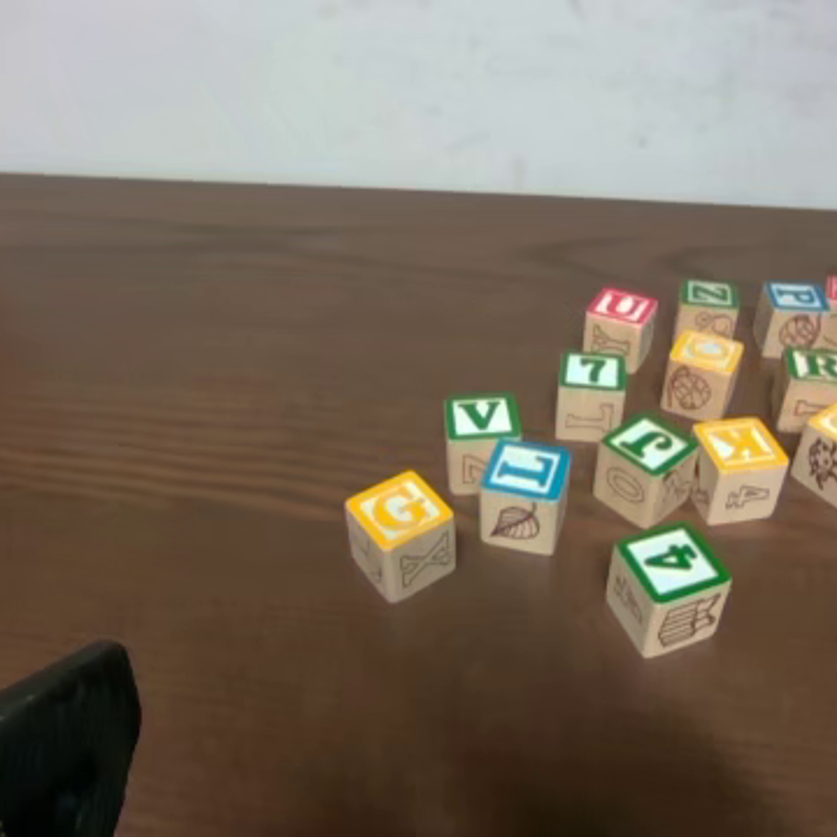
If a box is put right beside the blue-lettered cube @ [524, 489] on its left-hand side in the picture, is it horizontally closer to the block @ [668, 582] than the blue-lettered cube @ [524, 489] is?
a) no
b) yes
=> a
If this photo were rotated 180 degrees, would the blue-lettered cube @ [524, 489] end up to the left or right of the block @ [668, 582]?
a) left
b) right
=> b
